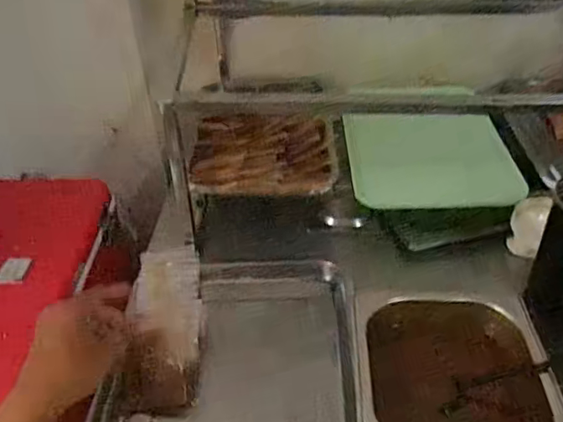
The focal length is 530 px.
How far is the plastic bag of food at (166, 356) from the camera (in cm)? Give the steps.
Opposite edges: (172, 250), (159, 413)
Physical size ≈ 18.1 cm
Size in pixels = √((172 − 159)² + (413 − 250)²) = 164 px
Distance from the camera = focal length × physical size ÷ size in pixels = 530 × 18.1 ÷ 164 = 58.5 cm
